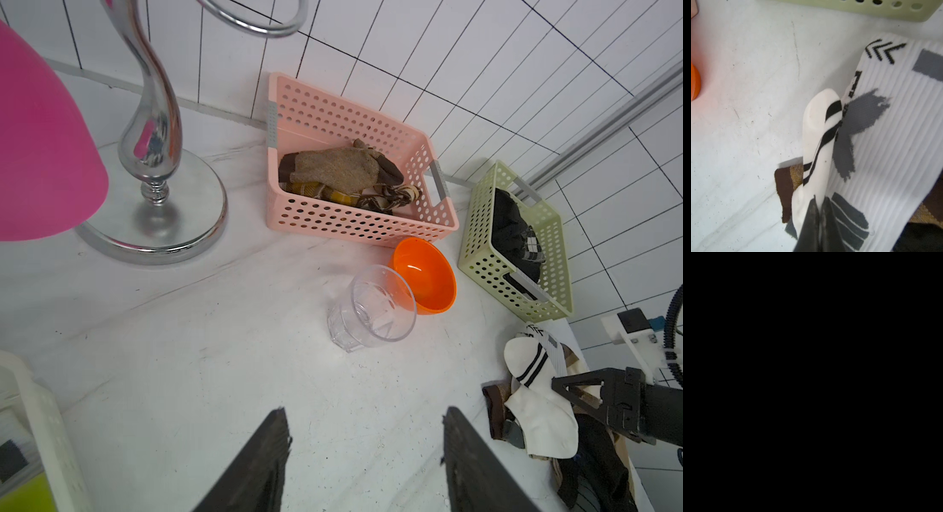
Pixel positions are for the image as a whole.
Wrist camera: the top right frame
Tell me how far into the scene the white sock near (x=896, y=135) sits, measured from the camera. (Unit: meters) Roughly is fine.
approx. 0.10m
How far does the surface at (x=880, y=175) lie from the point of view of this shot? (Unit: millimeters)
approx. 105mm
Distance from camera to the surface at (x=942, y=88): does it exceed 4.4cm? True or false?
true
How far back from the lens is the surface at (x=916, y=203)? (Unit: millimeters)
approx. 99mm
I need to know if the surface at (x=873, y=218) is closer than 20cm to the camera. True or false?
true
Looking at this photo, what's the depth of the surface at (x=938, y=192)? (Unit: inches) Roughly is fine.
approx. 4in
